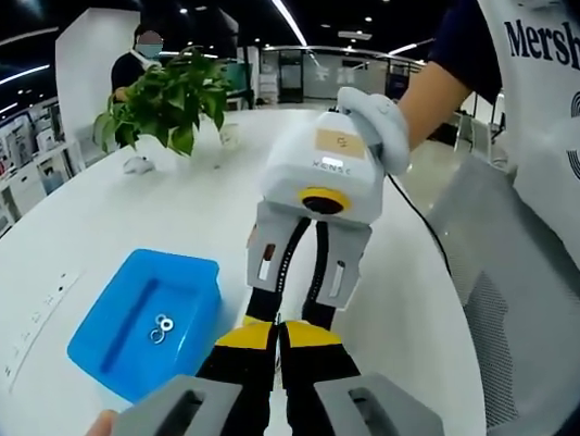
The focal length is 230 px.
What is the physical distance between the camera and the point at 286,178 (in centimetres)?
11.5

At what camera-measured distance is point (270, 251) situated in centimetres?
16.4

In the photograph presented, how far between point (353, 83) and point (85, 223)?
22.213 feet

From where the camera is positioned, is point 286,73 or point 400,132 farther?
point 286,73

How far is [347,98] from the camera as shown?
129 mm

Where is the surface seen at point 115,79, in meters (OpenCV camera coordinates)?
(-1.035, -0.846, 0.904)

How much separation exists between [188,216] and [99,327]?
264 mm

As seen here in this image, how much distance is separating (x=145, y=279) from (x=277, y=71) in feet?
22.832

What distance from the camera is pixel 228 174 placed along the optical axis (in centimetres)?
55.9

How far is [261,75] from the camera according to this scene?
5.775m

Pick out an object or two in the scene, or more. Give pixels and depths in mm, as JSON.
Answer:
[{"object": "potted plant", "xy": [168, 103], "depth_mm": 426}]

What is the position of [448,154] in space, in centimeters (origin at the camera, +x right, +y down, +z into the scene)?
(314.5, -124.4, 367.3)

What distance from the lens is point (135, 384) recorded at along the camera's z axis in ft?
0.471

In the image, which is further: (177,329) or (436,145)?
(436,145)

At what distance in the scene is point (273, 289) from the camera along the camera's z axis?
0.157m

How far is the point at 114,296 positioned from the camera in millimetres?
193

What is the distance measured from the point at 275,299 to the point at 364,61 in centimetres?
698.8

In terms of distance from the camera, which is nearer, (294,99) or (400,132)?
(400,132)
